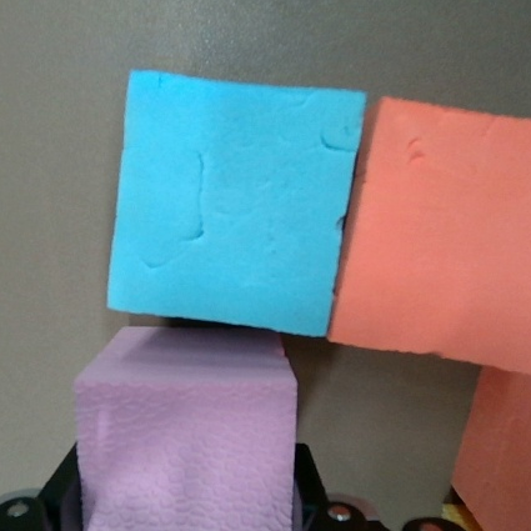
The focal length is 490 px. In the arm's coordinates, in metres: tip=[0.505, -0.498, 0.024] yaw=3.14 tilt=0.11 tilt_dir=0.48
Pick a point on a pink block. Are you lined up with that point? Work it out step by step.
Pink block: pixel (186, 410)
Going straight down, the gripper lands at: (192, 480)
Error right in the picture ≈ 0.005 m
Error up in the picture ≈ 0.038 m
Picture right, in the arm's axes = (cos(yaw), sin(yaw)) = (cos(3.14), sin(3.14)) = (-1.000, 0.002)
Picture up, in the arm's axes = (-sin(yaw), cos(yaw)) = (-0.002, -1.000)
Move = error right × picture right + error up × picture up = 0.005 × (-1.000, 0.002) + 0.038 × (-0.002, -1.000) = (-0.005, -0.038) m
New position = tip + move = (0.505, -0.498) + (-0.005, -0.038) = (0.500, -0.536) m
Length of the move = √((-0.005)² + (-0.038)²) = 0.038 m
Lined up (within 0.02 m)? 0.038 ≥ 0.02, so no
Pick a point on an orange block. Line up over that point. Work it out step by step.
Orange block: pixel (477, 210)
Going straight down, the gripper lands at: (192, 480)
Error right in the picture ≈ 0.077 m
Error up in the picture ≈ 0.087 m
Picture right, in the arm's axes = (cos(yaw), sin(yaw)) = (cos(3.14), sin(3.14)) = (-1.000, 0.002)
Picture up, in the arm's axes = (-sin(yaw), cos(yaw)) = (-0.002, -1.000)
Move = error right × picture right + error up × picture up = 0.077 × (-1.000, 0.002) + 0.087 × (-0.002, -1.000) = (-0.077, -0.087) m
New position = tip + move = (0.505, -0.498) + (-0.077, -0.087) = (0.428, -0.585) m
Length of the move = √((-0.077)² + (-0.087)²) = 0.116 m
Lined up before the move (within 0.02 m)? 0.116 ≥ 0.02, so no
